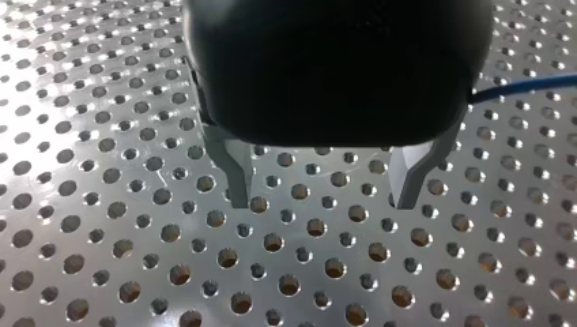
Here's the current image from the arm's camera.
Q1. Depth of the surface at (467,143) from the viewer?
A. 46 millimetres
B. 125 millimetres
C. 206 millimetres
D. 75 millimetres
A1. C. 206 millimetres

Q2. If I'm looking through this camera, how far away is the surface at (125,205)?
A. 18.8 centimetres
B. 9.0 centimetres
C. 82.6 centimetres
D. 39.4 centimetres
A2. A. 18.8 centimetres

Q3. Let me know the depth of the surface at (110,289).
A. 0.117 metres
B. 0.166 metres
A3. B. 0.166 metres

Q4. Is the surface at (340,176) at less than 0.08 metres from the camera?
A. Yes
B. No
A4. B. No

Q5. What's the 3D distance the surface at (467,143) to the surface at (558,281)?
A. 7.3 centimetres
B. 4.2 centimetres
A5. A. 7.3 centimetres

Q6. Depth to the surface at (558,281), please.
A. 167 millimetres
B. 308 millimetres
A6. A. 167 millimetres

